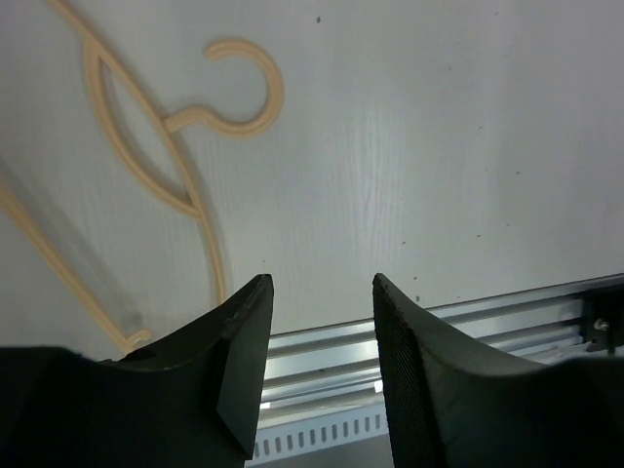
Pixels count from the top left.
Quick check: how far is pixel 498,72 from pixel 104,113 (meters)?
0.304 metres.
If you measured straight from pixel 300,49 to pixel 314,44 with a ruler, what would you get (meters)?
0.011 metres.
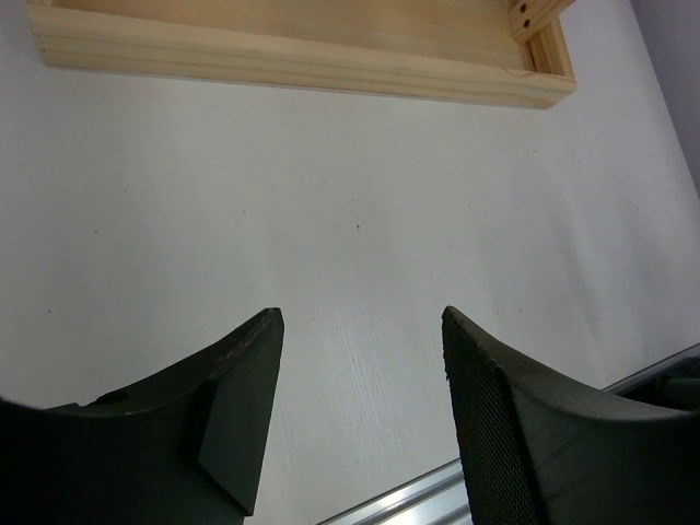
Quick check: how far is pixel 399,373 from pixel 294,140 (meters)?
0.246 metres.
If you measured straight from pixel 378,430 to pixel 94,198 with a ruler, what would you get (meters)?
0.309 metres.
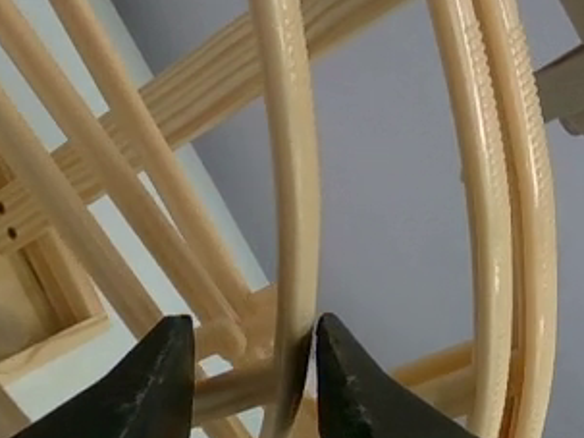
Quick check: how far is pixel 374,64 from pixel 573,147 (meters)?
0.224 metres.
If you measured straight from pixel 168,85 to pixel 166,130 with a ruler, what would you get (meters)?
0.031 metres.
